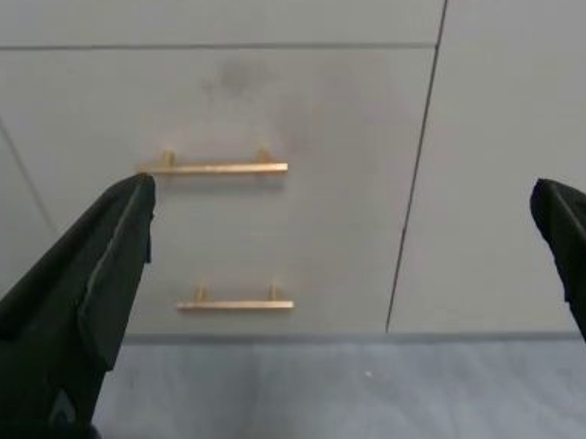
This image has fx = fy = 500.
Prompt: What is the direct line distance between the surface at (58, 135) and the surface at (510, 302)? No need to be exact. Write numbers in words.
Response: six hundred twenty-eight millimetres

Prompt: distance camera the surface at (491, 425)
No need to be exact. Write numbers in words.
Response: seven hundred three millimetres

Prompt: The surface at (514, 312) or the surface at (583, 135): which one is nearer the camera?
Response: the surface at (583, 135)

